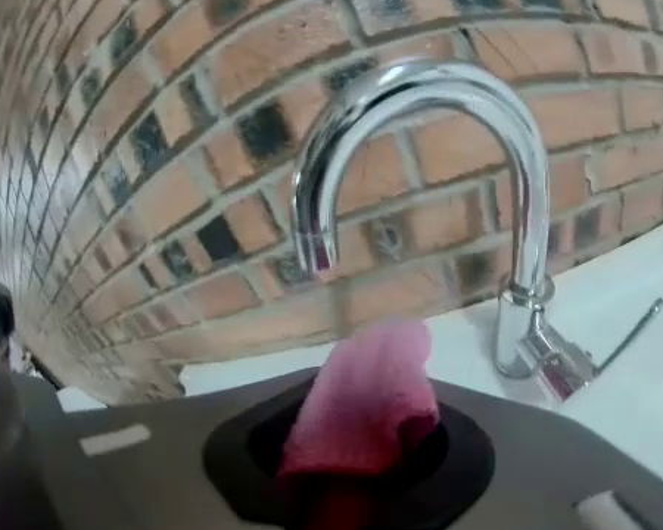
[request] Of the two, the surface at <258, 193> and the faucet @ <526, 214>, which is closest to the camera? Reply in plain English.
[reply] Between the surface at <258, 193> and the faucet @ <526, 214>, the lens is nearest to the faucet @ <526, 214>.
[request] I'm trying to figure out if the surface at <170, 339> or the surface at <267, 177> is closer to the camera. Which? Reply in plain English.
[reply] When the surface at <170, 339> and the surface at <267, 177> are compared by distance to the camera, the closer is the surface at <267, 177>.
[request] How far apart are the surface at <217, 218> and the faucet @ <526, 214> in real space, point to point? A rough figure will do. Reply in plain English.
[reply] The faucet @ <526, 214> lies at a distance from the surface at <217, 218> of about 246 millimetres.
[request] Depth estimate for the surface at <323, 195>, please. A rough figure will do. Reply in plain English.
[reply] Measured from the camera, the surface at <323, 195> is 92 millimetres away.
